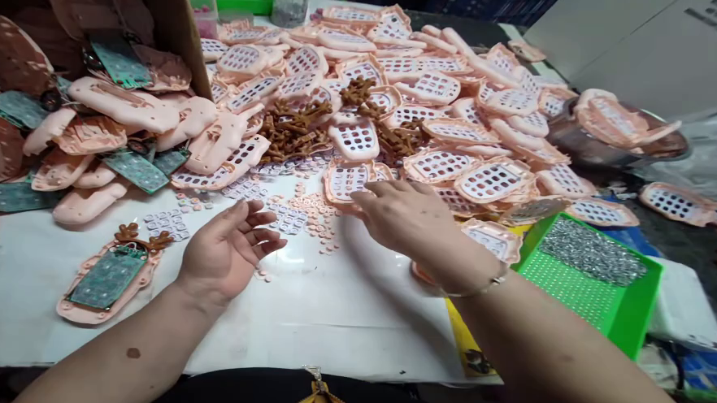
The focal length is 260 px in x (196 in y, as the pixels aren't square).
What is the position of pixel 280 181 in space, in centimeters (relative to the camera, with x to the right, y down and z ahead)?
(-11.0, -3.9, 36.2)

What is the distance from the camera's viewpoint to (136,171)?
25.2 centimetres

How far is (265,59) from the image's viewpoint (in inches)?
15.29

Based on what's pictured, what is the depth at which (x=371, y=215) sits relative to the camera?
0.33m

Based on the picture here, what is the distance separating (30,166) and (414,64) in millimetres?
563

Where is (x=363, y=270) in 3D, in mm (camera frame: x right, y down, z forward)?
(5, 114, 330)

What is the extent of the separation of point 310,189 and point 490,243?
0.765 ft

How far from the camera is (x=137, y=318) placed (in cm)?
15.5

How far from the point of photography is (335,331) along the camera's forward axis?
0.27 metres

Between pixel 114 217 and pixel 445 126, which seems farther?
pixel 445 126

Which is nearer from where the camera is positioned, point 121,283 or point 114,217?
point 121,283

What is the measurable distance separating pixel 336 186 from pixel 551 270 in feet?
1.00

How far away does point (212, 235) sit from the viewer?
0.18 m

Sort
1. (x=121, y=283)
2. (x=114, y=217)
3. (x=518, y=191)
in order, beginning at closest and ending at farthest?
(x=121, y=283)
(x=114, y=217)
(x=518, y=191)

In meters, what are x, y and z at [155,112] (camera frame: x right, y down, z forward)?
(-0.230, -0.141, 0.260)

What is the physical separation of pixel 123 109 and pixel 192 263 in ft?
0.81

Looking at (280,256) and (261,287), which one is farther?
(280,256)

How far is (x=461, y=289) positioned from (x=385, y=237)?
91 millimetres

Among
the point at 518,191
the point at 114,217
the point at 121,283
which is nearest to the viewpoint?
the point at 121,283

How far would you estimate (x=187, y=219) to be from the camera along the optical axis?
0.903 ft

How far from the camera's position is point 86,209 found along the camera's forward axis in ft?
0.70

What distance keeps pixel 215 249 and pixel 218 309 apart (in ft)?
0.24

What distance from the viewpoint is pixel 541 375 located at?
224 millimetres
